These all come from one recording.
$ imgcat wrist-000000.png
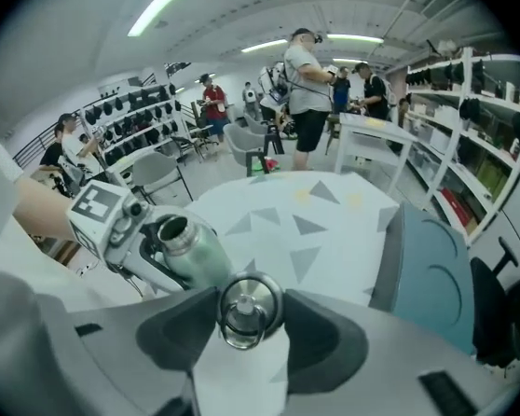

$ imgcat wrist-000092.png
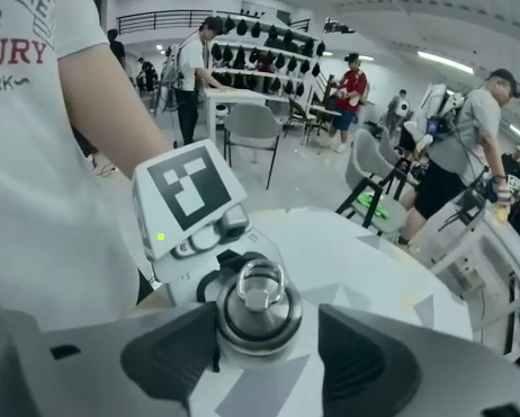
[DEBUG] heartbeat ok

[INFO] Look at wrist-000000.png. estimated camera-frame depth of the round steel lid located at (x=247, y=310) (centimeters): 8
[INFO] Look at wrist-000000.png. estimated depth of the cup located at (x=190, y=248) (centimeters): 14
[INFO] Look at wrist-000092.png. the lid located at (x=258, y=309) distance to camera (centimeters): 8
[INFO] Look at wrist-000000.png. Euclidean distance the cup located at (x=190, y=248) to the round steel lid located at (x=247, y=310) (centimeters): 9
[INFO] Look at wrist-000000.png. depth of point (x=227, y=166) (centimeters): 233
